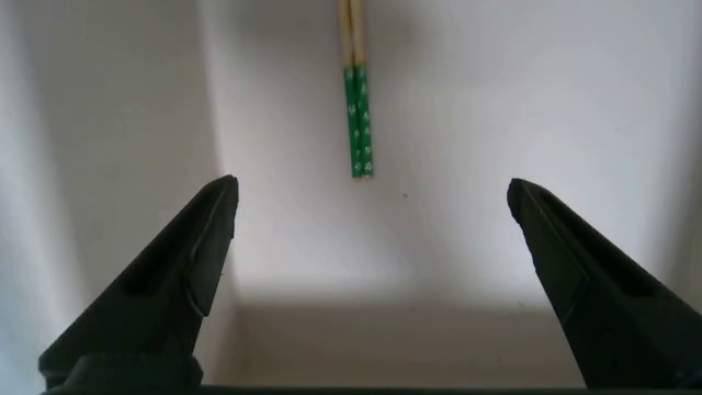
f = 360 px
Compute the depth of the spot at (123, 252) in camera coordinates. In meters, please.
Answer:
0.169
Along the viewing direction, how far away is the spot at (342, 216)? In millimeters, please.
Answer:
277
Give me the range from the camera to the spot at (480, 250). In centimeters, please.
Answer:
27.4
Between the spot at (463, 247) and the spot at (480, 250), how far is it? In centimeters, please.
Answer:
1.3
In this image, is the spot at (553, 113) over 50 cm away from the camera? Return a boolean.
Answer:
false
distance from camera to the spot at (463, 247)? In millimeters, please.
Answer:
276
